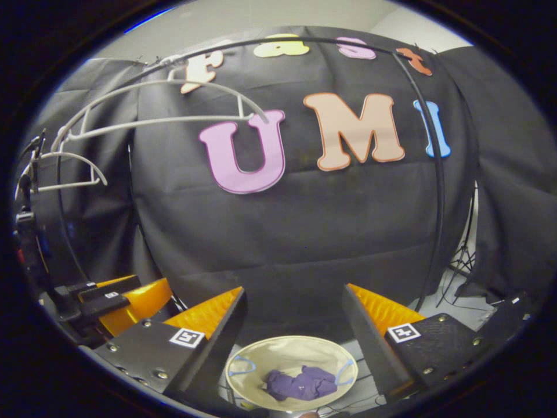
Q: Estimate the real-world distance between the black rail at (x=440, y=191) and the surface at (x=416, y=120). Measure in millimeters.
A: Approx. 507 mm
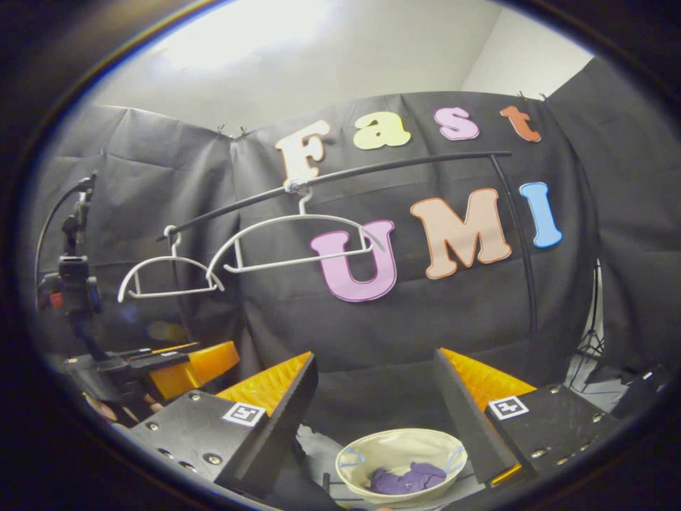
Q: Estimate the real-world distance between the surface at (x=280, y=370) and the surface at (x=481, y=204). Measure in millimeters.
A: Approx. 847 mm
